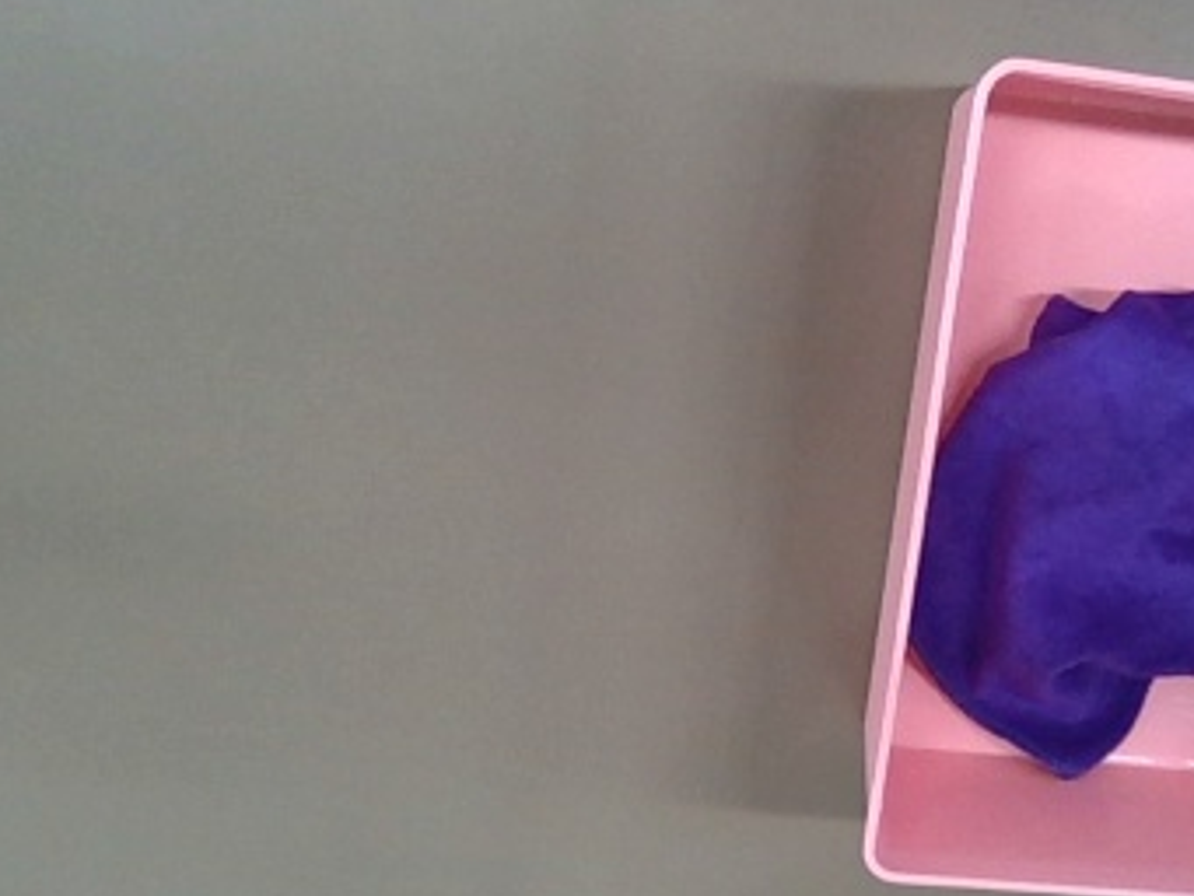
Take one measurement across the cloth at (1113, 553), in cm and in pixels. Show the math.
True size ≈ 22.7 cm
Edge pixels: (1063, 775), (1173, 294)
Size in the image = √((1173 − 1063)² + (775 − 294)²) = 493 px
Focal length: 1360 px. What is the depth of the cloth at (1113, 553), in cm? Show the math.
Distance from the camera = focal length × true size ÷ size in the image = 1360 × 22.7 ÷ 493 = 62.6 cm
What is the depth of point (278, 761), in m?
0.635
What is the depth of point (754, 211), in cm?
57.0
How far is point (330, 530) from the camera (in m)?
0.603
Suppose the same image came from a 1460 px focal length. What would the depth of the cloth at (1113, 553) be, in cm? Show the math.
Distance from the camera = focal length × true size ÷ size in the image = 1460 × 22.7 ÷ 493 = 67.2 cm
